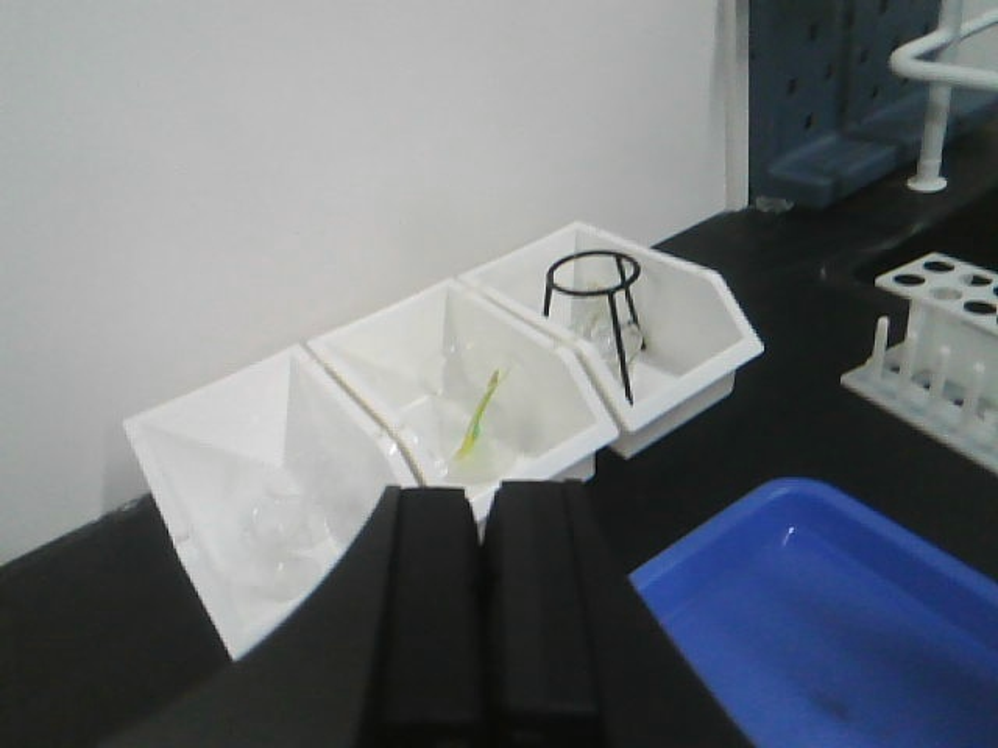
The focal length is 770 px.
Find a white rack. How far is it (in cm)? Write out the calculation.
Pixel: (936, 337)
Edge pixels: (919, 427), (974, 264)
Size in the image = sqrt((974 - 919)^2 + (427 - 264)^2) = 172 px
Actual size: about 14.1 cm
Depth = focal length * actual size / size in the image = 770 * 14.1 / 172 = 63.1 cm
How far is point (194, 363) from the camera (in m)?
0.69
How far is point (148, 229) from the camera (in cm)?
62.7
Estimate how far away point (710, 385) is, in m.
0.67
